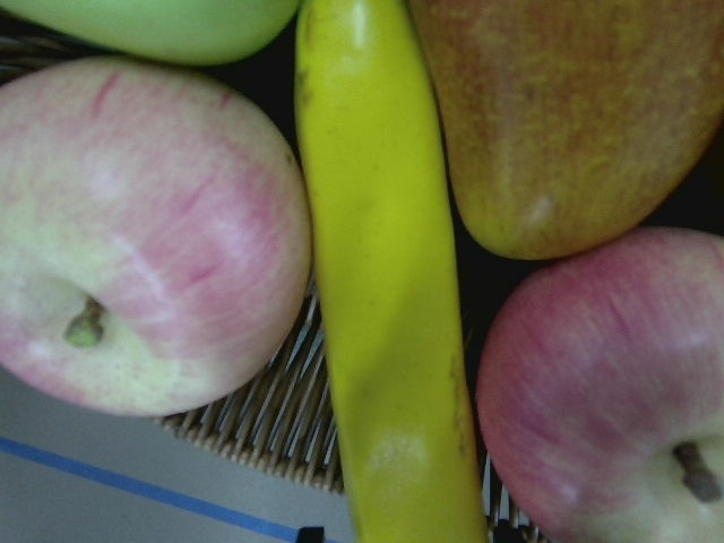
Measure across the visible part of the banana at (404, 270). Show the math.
Physical size ≈ 3.3 cm
Edge pixels: (318, 281), (455, 264)
Size in pixels = √((455 - 318)² + (281 - 264)²) = 138 px
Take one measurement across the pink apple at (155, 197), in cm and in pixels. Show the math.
Physical size ≈ 7.5 cm
Edge pixels: (155, 68), (155, 415)
Size in pixels = 415 - 68 = 347 px
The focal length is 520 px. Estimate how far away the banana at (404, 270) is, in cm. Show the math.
Distance from the camera = focal length × physical size / size in pixels = 520 × 3.3 / 138 = 12.4 cm
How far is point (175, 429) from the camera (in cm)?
16.5
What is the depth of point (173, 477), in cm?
23.7
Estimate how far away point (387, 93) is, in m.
0.107
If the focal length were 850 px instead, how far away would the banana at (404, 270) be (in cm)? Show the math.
Distance from the camera = focal length × physical size / size in pixels = 850 × 3.3 / 138 = 20.3 cm
